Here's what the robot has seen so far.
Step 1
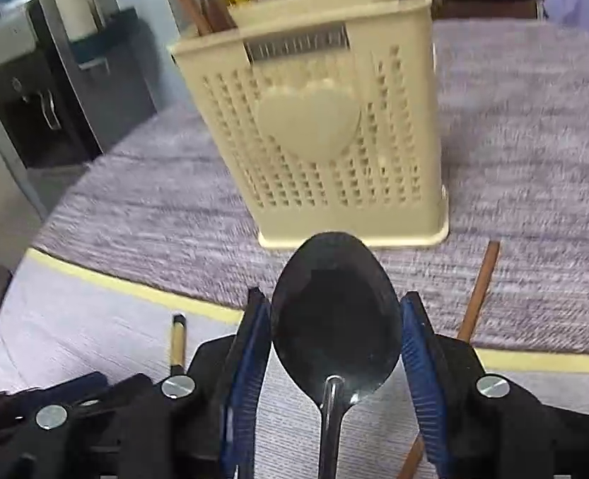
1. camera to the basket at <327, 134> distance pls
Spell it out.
twenty-three centimetres
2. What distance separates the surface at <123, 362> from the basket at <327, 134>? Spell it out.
twenty centimetres
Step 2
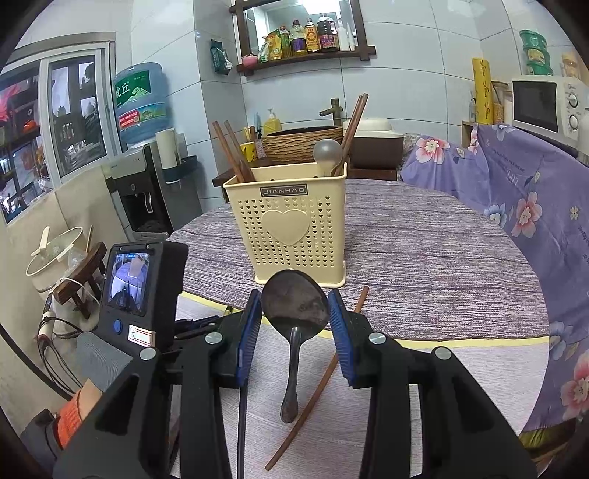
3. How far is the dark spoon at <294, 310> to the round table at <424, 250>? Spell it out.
thirty-one centimetres
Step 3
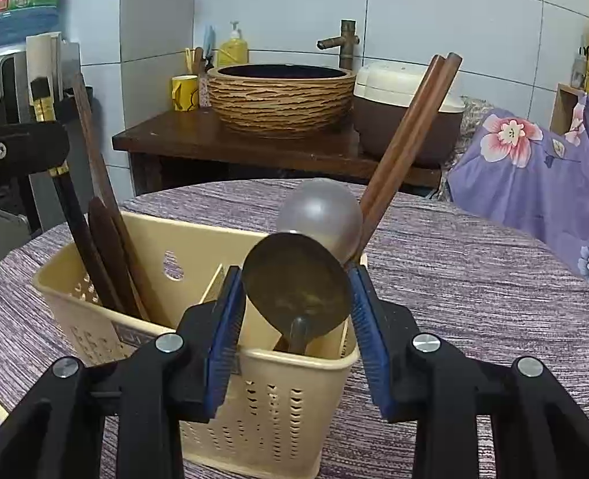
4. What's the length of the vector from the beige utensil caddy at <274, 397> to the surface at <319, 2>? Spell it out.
one hundred thirteen centimetres
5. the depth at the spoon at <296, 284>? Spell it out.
twelve centimetres
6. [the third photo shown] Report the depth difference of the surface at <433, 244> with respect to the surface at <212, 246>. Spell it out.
twenty-six centimetres
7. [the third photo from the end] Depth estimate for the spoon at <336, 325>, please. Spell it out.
eleven centimetres
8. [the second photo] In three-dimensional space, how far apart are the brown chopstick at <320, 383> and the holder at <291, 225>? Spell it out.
eighteen centimetres
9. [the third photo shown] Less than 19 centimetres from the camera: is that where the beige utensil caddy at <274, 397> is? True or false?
true
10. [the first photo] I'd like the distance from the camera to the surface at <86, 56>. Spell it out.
eighty-one centimetres
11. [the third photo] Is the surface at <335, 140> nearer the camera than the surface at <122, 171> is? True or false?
true
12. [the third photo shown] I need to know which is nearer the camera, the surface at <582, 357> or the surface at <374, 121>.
the surface at <582, 357>
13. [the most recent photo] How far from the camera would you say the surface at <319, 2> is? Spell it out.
ninety-three centimetres
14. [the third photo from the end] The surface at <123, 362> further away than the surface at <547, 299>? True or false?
true
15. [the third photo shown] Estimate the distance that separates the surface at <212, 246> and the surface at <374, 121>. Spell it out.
fifty-six centimetres
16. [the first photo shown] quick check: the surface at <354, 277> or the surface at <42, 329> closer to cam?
the surface at <354, 277>
